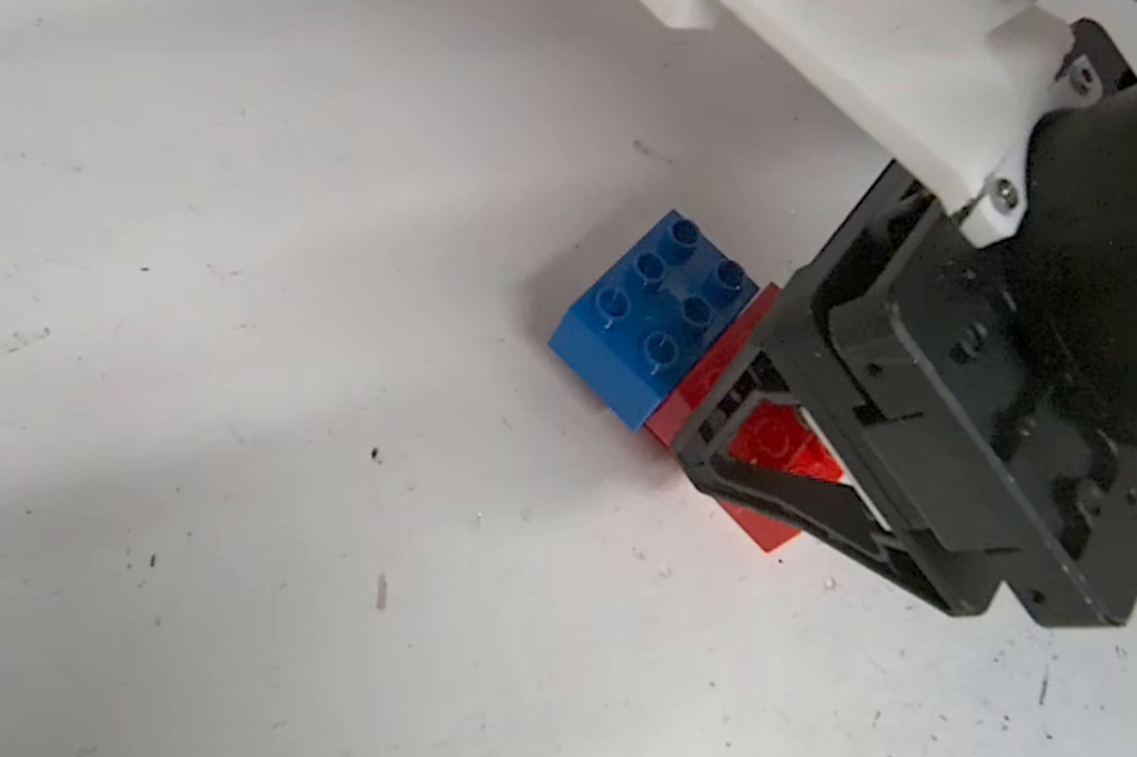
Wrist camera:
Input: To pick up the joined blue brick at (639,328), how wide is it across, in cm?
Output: 3.3 cm
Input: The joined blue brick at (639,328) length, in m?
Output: 0.052 m
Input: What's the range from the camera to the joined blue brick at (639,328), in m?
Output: 0.269 m
